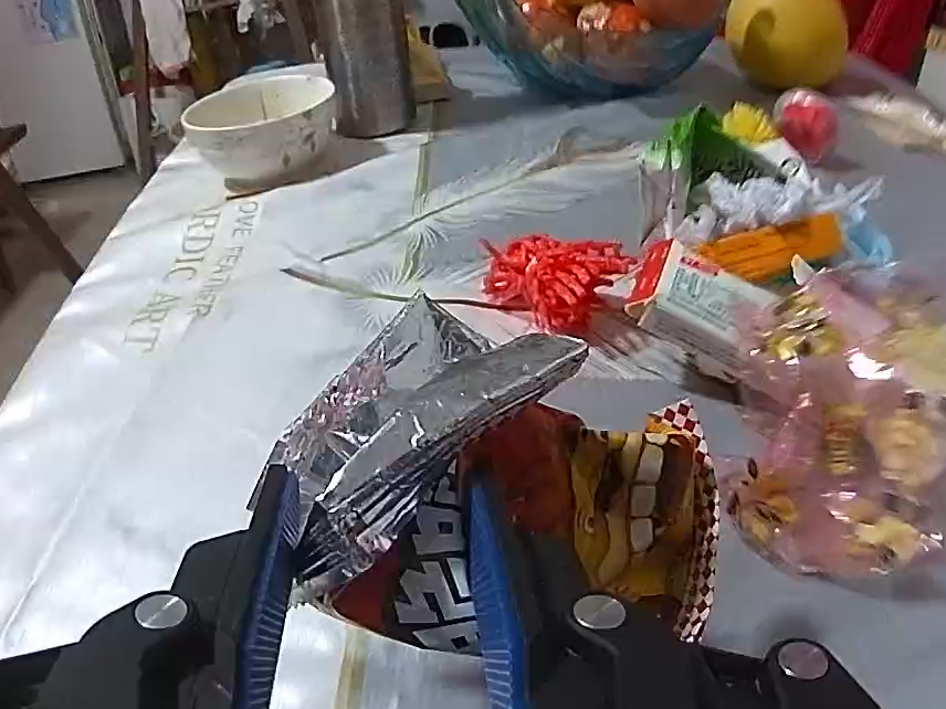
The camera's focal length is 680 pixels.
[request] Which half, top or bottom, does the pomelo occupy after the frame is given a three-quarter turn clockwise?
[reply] top
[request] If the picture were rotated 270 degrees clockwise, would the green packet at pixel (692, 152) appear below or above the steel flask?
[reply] above
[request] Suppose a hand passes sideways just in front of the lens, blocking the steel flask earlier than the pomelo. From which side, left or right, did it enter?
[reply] left
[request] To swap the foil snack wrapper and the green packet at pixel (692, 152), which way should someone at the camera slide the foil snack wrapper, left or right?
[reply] right
